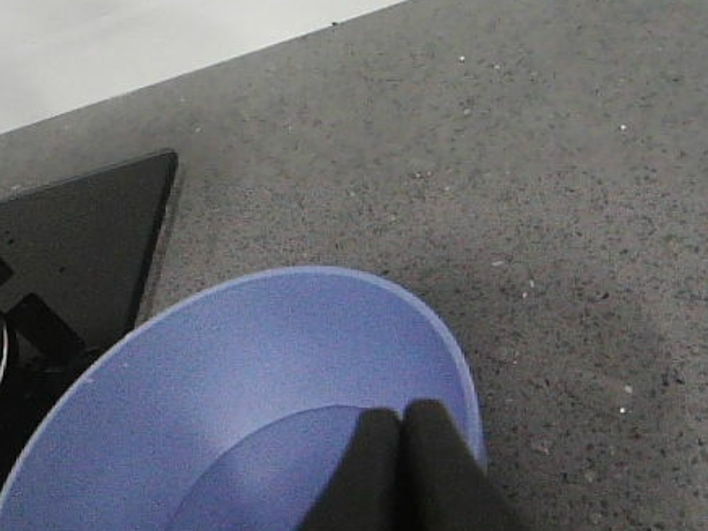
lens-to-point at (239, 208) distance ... 44 cm.
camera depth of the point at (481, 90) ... 43 cm.
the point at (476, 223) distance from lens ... 36 cm.
